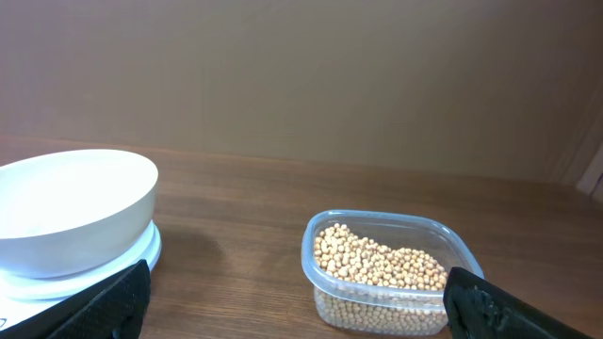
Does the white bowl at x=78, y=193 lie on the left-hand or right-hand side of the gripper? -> Left, I think.
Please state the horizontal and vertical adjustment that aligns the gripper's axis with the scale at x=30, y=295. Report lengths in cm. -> You'd move 22.9 cm to the left and 13.4 cm down.
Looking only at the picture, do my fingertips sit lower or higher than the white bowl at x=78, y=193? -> The fingertips are lower in the picture.
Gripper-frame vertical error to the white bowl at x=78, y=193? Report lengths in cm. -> It's 10.6 cm down.
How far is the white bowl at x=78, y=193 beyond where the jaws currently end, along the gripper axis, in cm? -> It's 24.4 cm.
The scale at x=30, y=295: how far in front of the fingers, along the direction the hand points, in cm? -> That'd be 11.7 cm.
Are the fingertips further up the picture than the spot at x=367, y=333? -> Yes.
